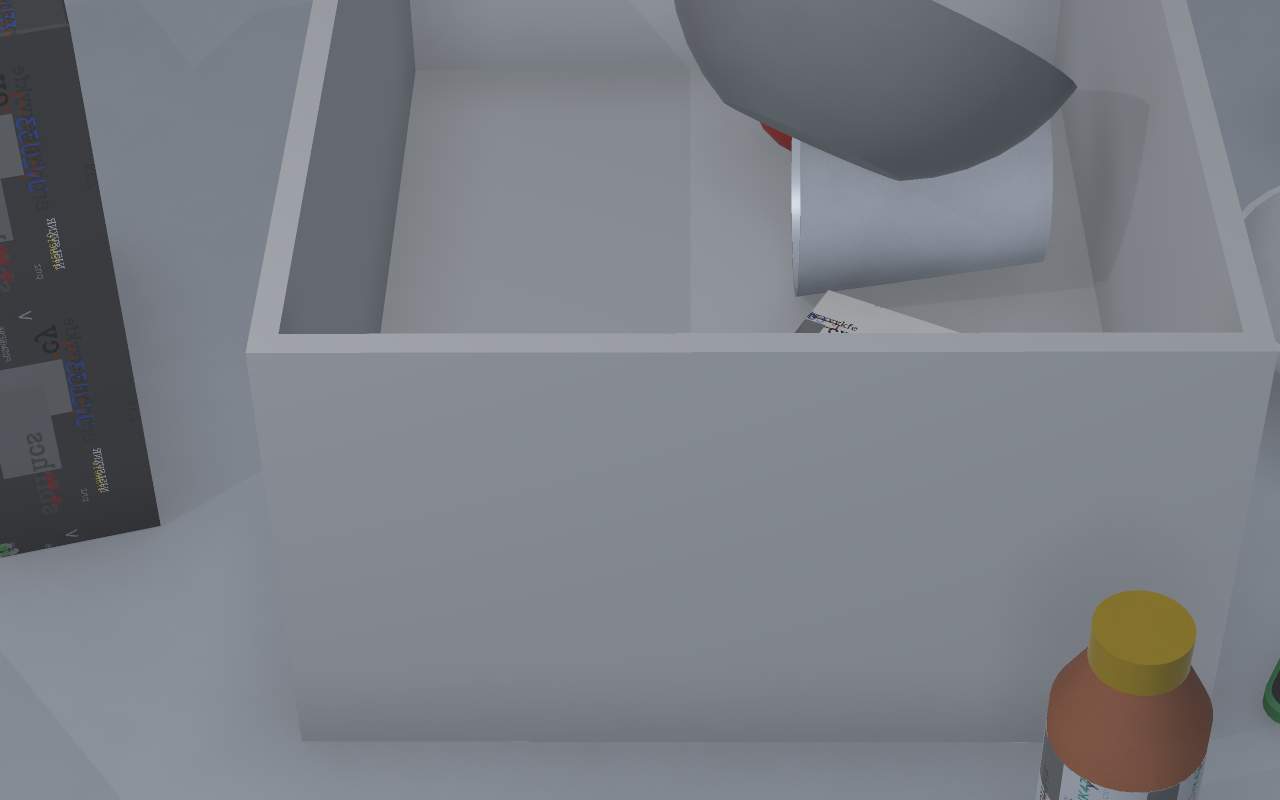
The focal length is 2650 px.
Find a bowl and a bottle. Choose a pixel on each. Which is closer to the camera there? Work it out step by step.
Bowl: pixel (875, 79), depth ≈ 87.9 cm
Bottle: pixel (1128, 708), depth ≈ 76.8 cm
Compare the depths: 76.8 < 87.9
Closer to the camera: bottle
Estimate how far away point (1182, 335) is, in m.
0.774
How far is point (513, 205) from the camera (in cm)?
110.2
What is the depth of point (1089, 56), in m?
1.069
